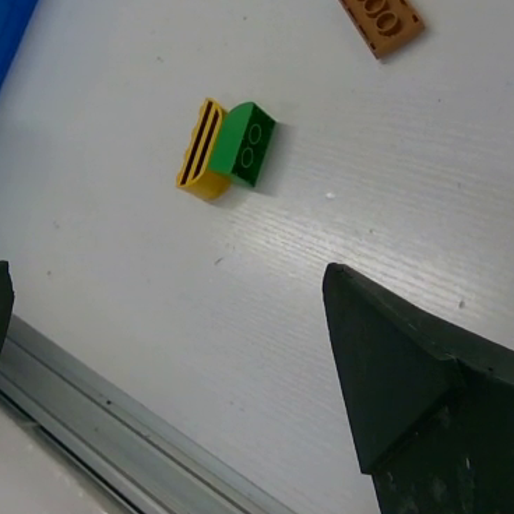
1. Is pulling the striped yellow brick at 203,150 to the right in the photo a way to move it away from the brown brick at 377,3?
no
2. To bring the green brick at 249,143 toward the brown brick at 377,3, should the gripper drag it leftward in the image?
no
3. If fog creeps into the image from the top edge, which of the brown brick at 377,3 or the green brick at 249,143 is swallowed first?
the brown brick
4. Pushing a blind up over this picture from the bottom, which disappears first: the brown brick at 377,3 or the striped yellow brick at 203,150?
the striped yellow brick
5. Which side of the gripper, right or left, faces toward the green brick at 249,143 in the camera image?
right
